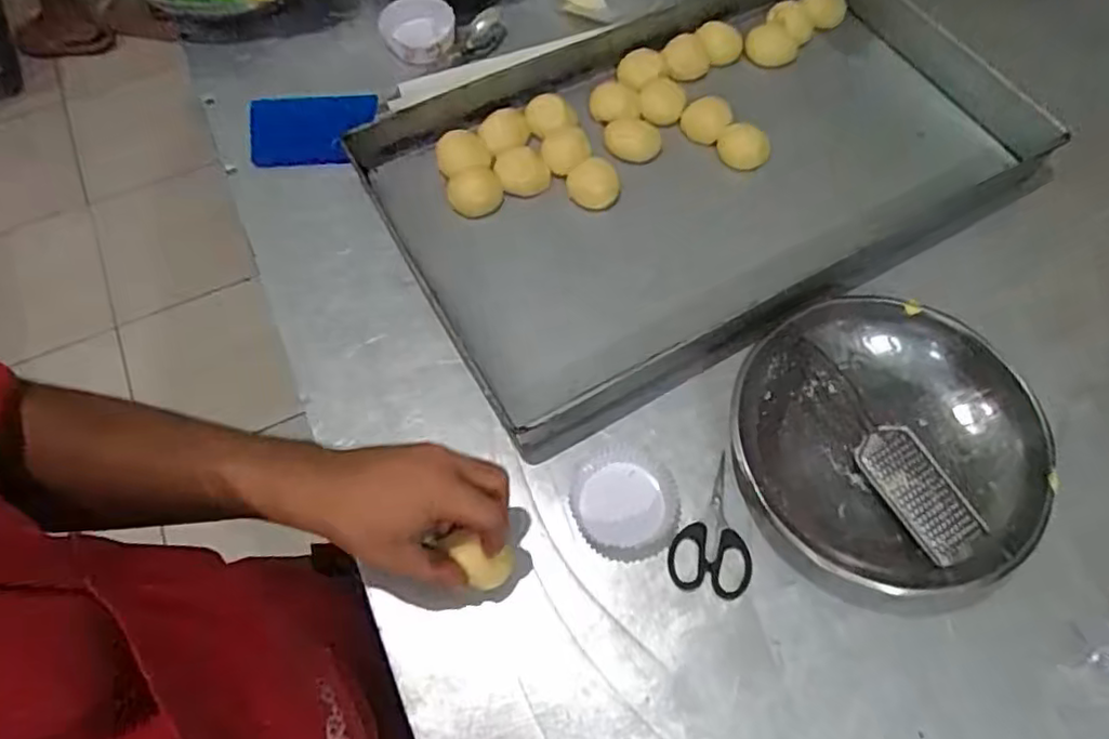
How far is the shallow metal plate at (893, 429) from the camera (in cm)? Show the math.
Edge pixels: (731, 450), (1056, 450)
True size ≈ 26.9 cm
Apparent size = 1056 − 731 = 325 px
Focal length ≈ 690 px
Distance from the camera = focal length × true size ÷ apparent size = 690 × 26.9 ÷ 325 = 57.1 cm
